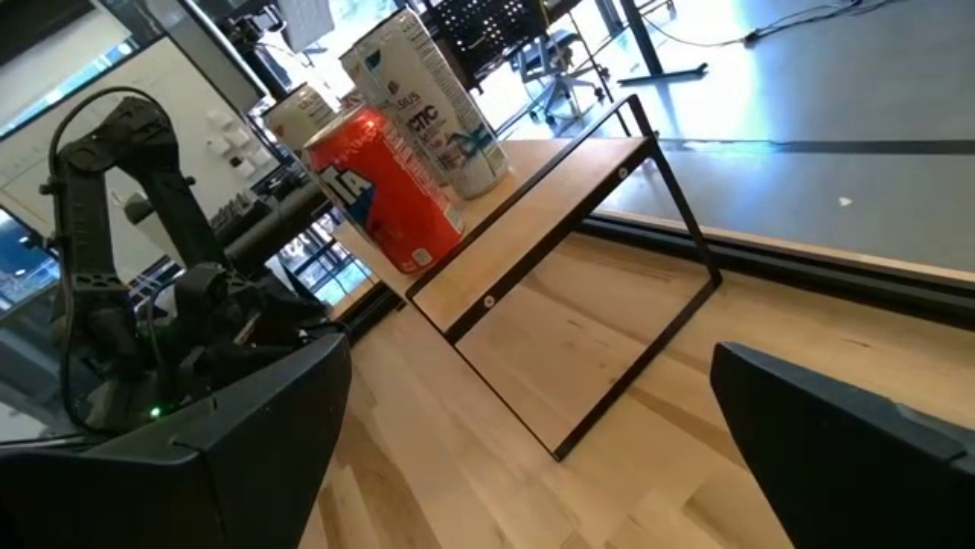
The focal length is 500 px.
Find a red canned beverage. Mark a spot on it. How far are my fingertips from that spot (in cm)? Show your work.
Where the fingertips would meet: pixel (543, 359), depth: about 10.9 cm
Red canned beverage: pixel (377, 182), depth: about 33.5 cm
Forward = object depth - fingertip depth = 33.5 - 10.9 = 22.6 cm
Right of the fingertips: about -9.1 cm
Down from the fingertips: about -8.2 cm
Distance = sqrt(forward^2 + right^2 + down^2) = sqrt(22.6^2 + (-9.1)^2 + (-8.2)^2) = 25.7 cm
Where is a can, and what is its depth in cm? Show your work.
Location: (393, 63)
Edges: (373, 31), (481, 193)
Size in the image = sqrt((481 - 373)^2 + (193 - 31)^2) = 195 px
Actual size: about 15.2 cm
Distance = focal length * actual size / size in the image = 500 * 15.2 / 195 = 39.0 cm
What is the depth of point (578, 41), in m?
3.409
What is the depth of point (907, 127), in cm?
172.9
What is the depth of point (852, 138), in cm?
184.7
